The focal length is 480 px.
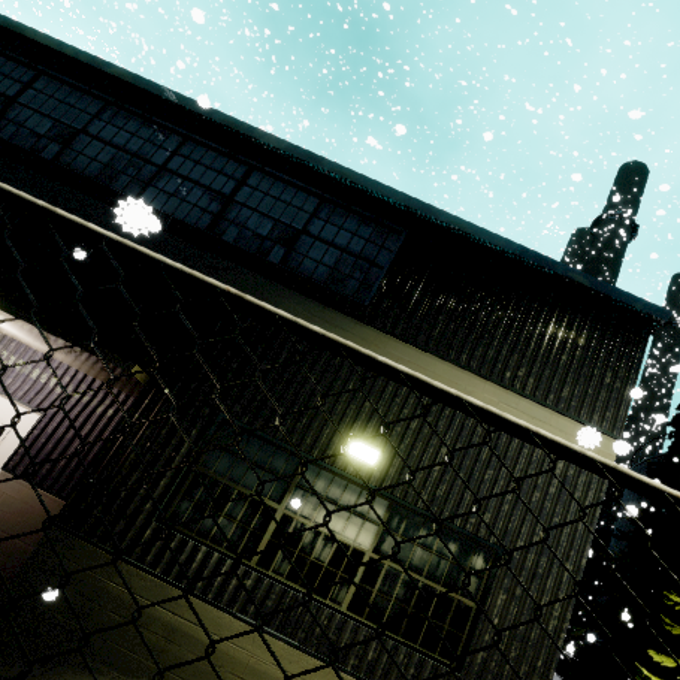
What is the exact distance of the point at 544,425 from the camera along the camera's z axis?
6.20 metres

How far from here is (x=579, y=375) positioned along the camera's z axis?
6495 millimetres

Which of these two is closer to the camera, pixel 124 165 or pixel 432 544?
pixel 432 544

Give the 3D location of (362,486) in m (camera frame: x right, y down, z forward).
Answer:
(0.30, 1.90, 6.02)

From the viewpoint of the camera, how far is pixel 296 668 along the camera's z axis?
5.06 meters

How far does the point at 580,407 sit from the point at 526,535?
195 cm

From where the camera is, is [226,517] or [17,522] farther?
[17,522]

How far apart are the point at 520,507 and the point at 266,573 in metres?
3.25

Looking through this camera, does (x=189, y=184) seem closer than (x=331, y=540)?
No

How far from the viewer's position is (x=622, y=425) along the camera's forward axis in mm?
6196

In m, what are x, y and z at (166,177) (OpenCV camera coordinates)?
(-2.63, -2.48, 7.99)

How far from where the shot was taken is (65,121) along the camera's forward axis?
8.39 meters

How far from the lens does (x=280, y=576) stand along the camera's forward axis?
5.59 meters

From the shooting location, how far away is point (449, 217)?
24.3 feet

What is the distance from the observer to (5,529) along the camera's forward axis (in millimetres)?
7565

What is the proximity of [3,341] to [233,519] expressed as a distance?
18.9 ft

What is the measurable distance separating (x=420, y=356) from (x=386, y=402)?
84 cm

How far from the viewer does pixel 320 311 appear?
6886mm

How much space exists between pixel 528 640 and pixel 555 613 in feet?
1.51

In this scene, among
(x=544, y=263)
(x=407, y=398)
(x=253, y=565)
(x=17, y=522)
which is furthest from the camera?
(x=17, y=522)

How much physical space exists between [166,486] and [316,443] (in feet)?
6.09

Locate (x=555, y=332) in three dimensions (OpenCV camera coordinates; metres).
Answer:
(3.17, -0.10, 6.77)

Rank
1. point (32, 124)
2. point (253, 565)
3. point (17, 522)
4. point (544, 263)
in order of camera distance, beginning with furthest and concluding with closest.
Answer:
point (32, 124) → point (17, 522) → point (544, 263) → point (253, 565)
